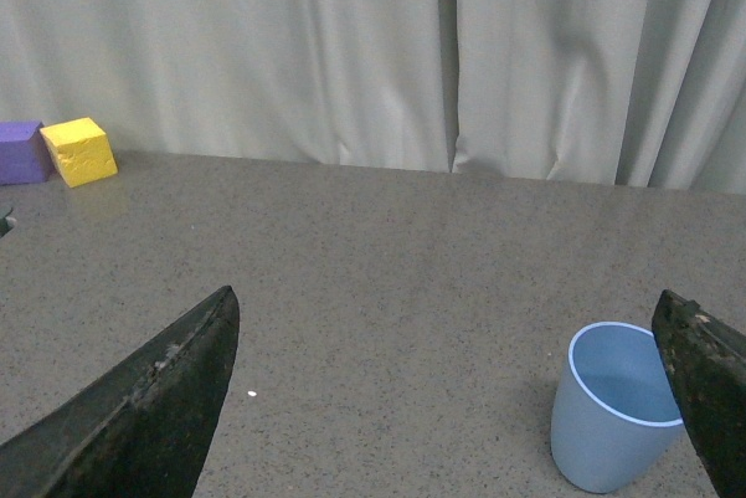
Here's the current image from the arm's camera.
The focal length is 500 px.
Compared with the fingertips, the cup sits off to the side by 114 mm to the right.
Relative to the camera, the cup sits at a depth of 277 mm.
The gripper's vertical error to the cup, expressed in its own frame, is 171 mm down.
